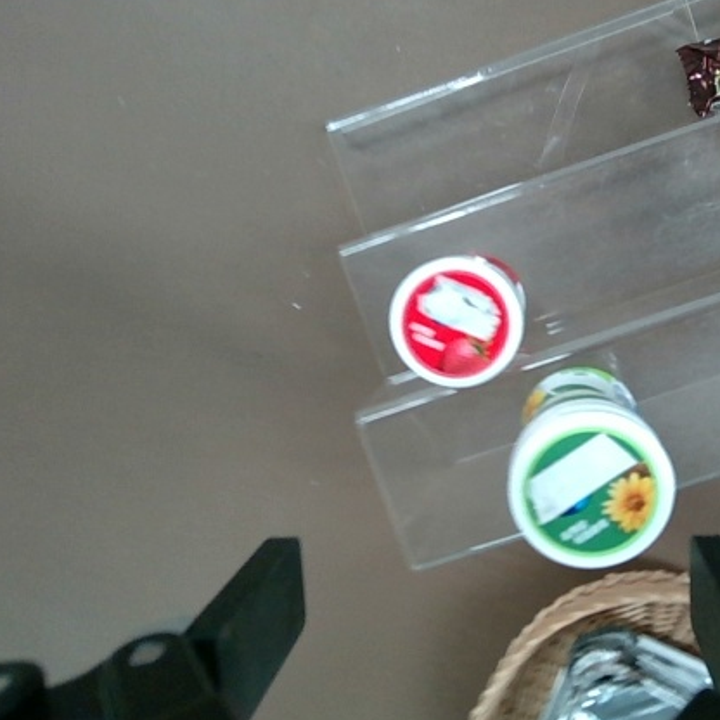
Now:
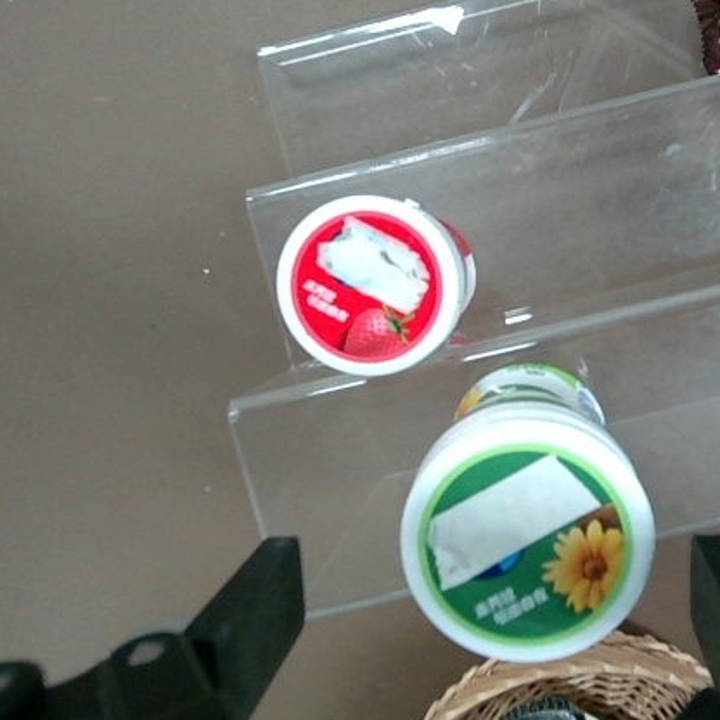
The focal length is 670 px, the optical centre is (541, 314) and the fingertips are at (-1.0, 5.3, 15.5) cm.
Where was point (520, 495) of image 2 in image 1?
[584, 461]
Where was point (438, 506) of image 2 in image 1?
[534, 471]
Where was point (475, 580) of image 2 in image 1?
[560, 517]
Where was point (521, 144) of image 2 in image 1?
[551, 191]
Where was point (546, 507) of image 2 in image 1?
[601, 467]
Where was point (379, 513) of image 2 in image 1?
[470, 484]
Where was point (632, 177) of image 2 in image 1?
[640, 209]
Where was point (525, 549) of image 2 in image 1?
[590, 495]
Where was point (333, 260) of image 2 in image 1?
[430, 307]
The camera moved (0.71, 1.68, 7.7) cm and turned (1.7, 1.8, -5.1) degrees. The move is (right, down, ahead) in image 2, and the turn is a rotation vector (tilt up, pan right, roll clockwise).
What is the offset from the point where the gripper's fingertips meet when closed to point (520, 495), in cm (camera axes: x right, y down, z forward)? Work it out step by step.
Match in image 1: (584, 461)
Lens distortion: small
With the camera's turn undone = (584, 461) rotated by (-1.7, -1.8, 5.1) degrees = (549, 484)
Parallax in x = 549 - 520 = 29 px
Pixels from centre = 549 - 541 = 8 px
Depth = (focal length × move right - pixels from centre × move ahead) / parallax = (670 × 0.71 - 8 × 7.7) / 29 = (475.7 - 61.6) / 29 = 414.1 / 29 = 14.3 cm
Right of the camera = (x - centre x) × depth / focal length = (520 - 541) × 14.3 / 670 = -0.4 cm
Down from the camera = (y - centre y) × depth / focal length = (495 - 314) × 14.3 / 670 = 3.9 cm
From the fingertips = (right, down, depth) - fingertips = (-0.4, 3.9, 14.3) - (-1.0, 5.3, 15.5) = (0.6, -1.4, -1.2) cm
Between the fingers? maybe
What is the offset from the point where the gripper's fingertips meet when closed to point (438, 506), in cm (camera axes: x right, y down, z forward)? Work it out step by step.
Match in image 1: (534, 471)
Lens distortion: small
With the camera's turn undone = (534, 471) rotated by (-1.7, -1.8, 5.1) degrees = (498, 490)
Parallax in x = 498 - 438 = 60 px
Pixels from centre = 498 - 541 = -43 px
Depth = (focal length × move right - pixels from centre × move ahead) / parallax = (670 × 0.71 - (-43) × 7.7) / 60 = (475.7 - (-331.1)) / 60 = 806.8 / 60 = 13.4 cm
Right of the camera = (x - centre x) × depth / focal length = (438 - 541) × 13.4 / 670 = -2.1 cm
Down from the camera = (y - centre y) × depth / focal length = (506 - 314) × 13.4 / 670 = 3.8 cm
From the fingertips = (right, down, depth) - fingertips = (-2.1, 3.8, 13.4) - (-1.0, 5.3, 15.5) = (-1.1, -1.5, -2.1) cm
Between the fingers? maybe
